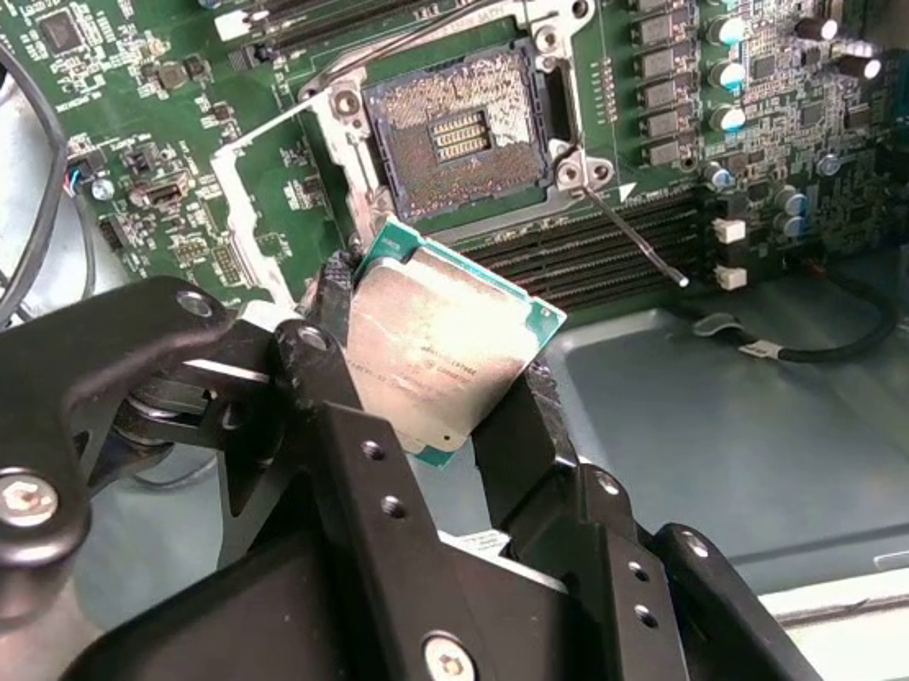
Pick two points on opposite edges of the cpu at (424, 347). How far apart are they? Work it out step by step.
Physical size ≈ 4.1 cm
Edge pixels: (351, 306), (503, 392)
Size in pixels = √((503 − 351)² + (392 − 306)²) = 175 px
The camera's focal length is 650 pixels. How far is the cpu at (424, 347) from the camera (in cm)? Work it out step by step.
Depth = focal length × physical size / size in pixels = 650 × 4.1 / 175 = 15.2 cm
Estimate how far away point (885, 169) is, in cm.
23.8
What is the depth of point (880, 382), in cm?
20.4
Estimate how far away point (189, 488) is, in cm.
26.9
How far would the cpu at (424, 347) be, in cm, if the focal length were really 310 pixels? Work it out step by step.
Depth = focal length × physical size / size in pixels = 310 × 4.1 / 175 = 7.3 cm
